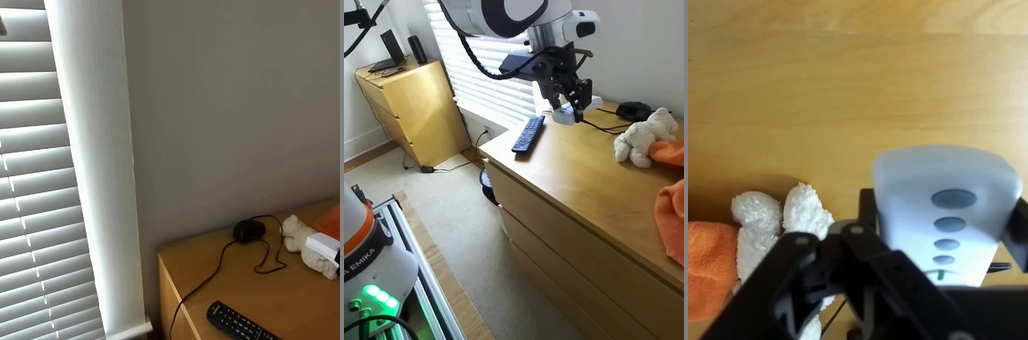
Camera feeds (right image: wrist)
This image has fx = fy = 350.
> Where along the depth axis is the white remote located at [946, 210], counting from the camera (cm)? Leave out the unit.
14.3
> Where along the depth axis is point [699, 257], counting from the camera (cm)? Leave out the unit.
30.5
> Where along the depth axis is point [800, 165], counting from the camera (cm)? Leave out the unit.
31.3
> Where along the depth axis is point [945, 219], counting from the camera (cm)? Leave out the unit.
14.6
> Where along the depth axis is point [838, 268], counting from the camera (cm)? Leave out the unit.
11.7
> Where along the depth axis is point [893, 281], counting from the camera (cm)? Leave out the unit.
8.9
